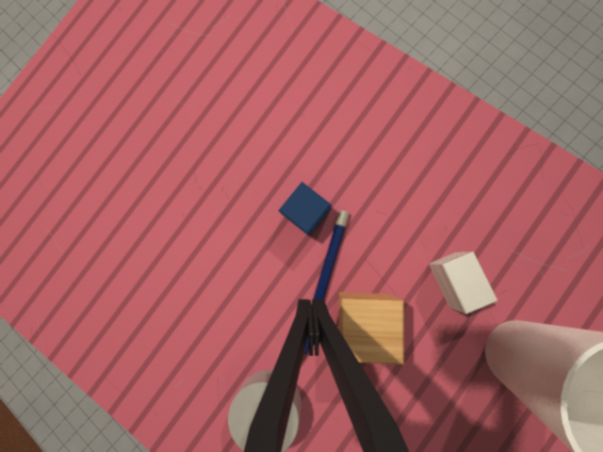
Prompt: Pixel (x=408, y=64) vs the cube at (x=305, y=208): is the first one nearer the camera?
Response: Nope

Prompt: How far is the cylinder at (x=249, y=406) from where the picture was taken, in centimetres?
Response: 23.2 centimetres

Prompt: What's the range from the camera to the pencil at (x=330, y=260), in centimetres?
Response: 25.7 centimetres

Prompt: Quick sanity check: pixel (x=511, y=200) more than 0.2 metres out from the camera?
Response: Yep

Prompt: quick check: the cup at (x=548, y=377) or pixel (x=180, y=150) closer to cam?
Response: The cup at (x=548, y=377)

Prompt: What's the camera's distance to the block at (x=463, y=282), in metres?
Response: 0.225 metres

